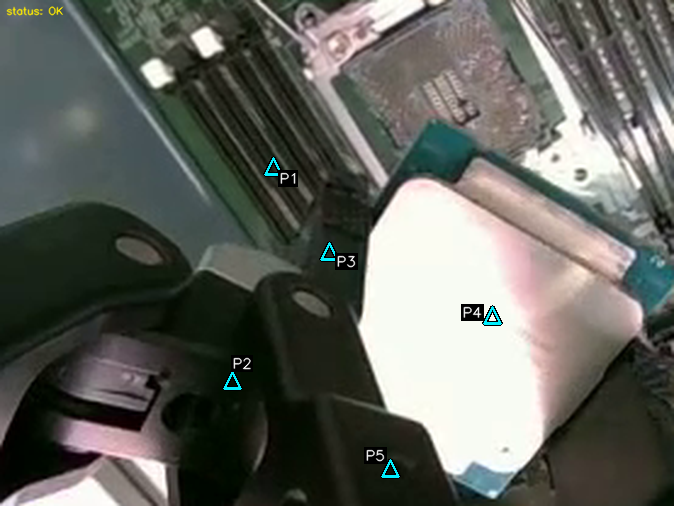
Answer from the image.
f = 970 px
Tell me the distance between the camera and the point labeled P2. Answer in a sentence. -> The camera sees the point labeled P2 at a depth of 0.11m.
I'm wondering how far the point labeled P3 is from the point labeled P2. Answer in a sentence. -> Measured in 3D, the distance from the point labeled P2 to the point labeled P3 is 0.03m.
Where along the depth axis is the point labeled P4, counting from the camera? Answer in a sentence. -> The camera's distance to the point labeled P4 comes out to 0.14m.
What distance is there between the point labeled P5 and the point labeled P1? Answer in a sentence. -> The segment joining the point labeled P5 and the point labeled P1 has a length of 0.28m.
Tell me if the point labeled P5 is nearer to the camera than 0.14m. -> Yes.
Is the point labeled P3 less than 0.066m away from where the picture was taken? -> No.
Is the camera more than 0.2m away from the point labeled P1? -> Yes.
